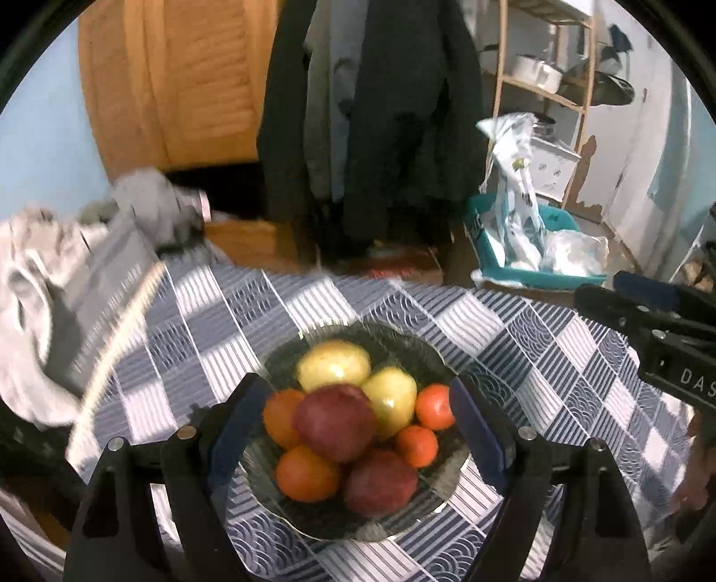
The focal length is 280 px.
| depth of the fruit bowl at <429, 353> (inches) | 11.7 |
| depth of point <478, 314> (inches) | 14.1 |
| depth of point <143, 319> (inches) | 13.6 |
